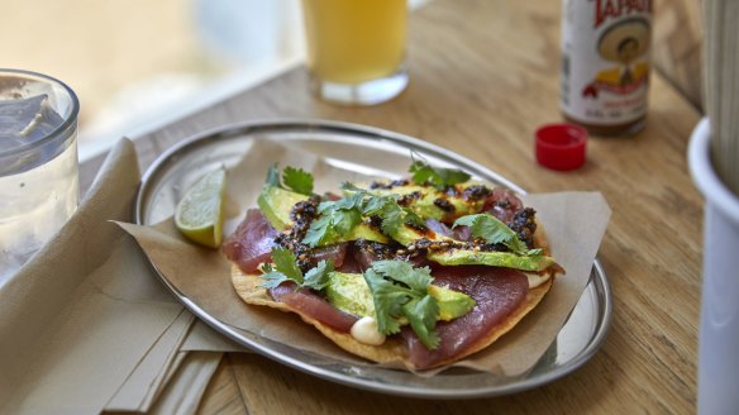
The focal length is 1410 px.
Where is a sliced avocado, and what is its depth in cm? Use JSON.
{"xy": [365, 305], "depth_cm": 64.7}
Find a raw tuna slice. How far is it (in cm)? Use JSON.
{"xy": [477, 320], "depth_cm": 64.0}
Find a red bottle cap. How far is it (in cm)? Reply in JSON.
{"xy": [561, 146], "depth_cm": 80.5}
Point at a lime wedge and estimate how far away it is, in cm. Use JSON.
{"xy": [203, 210], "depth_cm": 73.0}
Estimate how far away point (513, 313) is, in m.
0.649
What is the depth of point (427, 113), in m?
0.879
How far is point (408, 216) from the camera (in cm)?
68.9
